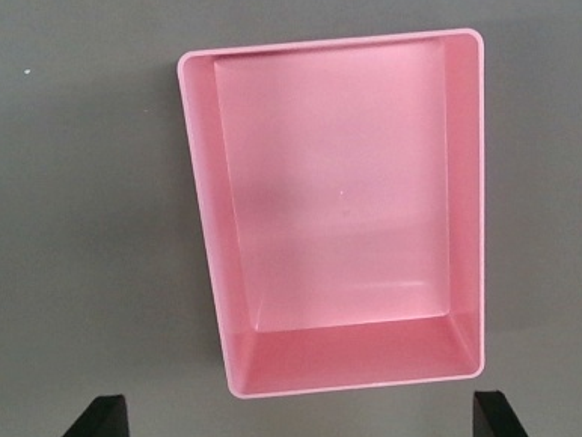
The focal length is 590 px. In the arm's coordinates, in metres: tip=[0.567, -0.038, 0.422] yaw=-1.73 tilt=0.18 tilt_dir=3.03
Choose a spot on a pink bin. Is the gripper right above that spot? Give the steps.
Pink bin: pixel (338, 149)
Where the gripper would land: (319, 125)
Gap right in the image ≈ 0.018 m
Gap up in the image ≈ -0.024 m
Image right, in the arm's axes = (cos(yaw), sin(yaw)) = (cos(-1.73), sin(-1.73)) = (-0.159, -0.987)
Image up, in the arm's axes = (-sin(yaw), cos(yaw)) = (0.987, -0.159)
Move = gap right × image right + gap up × image up = 0.018 × (-0.159, -0.987) + (-0.024) × (0.987, -0.159) = (-0.027, -0.014) m
Target = tip + move = (0.567, -0.038) + (-0.027, -0.014) = (0.540, -0.052) m
Distance to move = √((-0.027)² + (-0.014)²) = 0.030 m
Lined up (within 0.02 m)? 0.030 ≥ 0.02, so no
